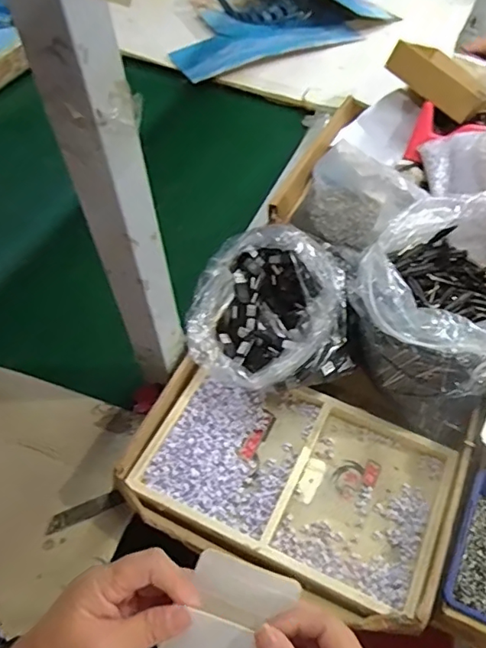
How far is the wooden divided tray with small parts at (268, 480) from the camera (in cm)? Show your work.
Endpoints: (138, 429), (443, 563)
Actual size ≈ 37.0 cm
Size in the image = sqrt((443 - 138)^2 + (563 - 429)^2) = 333 px
Focal length ≈ 520 px
Distance = focal length * actual size / size in the image = 520 * 37.0 / 333 = 57.8 cm
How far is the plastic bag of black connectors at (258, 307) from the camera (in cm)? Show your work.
Endpoints: (186, 313), (345, 313)
Actual size ≈ 19.6 cm
Size in the image = 345 - 186 = 159 px
Distance = focal length * actual size / size in the image = 520 * 19.6 / 159 = 64.1 cm
